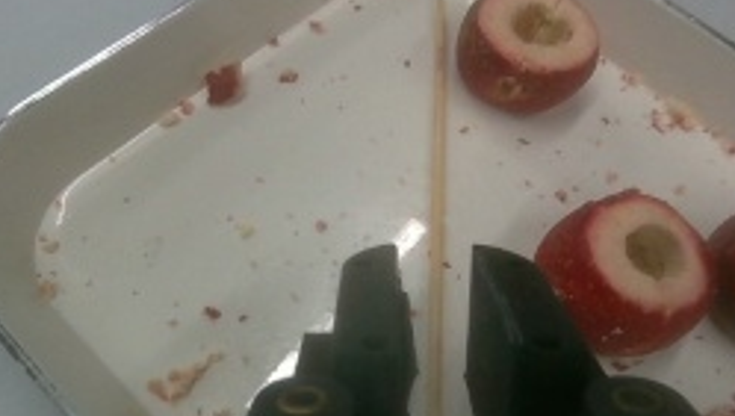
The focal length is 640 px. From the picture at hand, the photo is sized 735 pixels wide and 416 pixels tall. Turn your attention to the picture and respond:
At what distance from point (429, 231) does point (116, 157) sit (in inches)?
2.70

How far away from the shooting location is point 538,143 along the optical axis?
0.149m

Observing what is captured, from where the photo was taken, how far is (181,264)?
12.7 cm

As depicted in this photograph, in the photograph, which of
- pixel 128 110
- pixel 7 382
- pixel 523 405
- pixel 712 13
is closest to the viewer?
pixel 523 405

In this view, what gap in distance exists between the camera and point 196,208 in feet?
0.440

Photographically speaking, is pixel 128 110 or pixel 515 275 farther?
pixel 128 110

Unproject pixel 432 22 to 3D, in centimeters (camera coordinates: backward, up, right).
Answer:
(-16.6, 4.7, 1.6)

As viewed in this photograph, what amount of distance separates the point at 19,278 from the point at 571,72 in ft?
0.388

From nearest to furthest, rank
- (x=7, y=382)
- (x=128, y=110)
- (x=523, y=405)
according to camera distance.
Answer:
(x=523, y=405) < (x=7, y=382) < (x=128, y=110)

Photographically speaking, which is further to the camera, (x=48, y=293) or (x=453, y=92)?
(x=453, y=92)

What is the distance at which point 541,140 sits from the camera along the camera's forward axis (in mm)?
149

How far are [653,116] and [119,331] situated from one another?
0.130 m

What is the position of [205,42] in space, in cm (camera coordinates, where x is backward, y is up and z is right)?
(-14.5, 3.6, -3.6)

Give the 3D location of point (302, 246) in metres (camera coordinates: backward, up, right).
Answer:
(-0.131, -0.008, -0.013)

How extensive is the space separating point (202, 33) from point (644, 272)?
104 mm

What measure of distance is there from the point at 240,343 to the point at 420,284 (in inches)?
1.46

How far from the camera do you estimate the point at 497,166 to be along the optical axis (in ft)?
0.474

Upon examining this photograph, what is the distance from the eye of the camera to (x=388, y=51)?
0.159 m

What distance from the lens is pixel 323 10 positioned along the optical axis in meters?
0.165

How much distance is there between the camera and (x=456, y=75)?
15.7 centimetres

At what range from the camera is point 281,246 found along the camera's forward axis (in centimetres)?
13.1

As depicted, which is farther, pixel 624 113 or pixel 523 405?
pixel 624 113
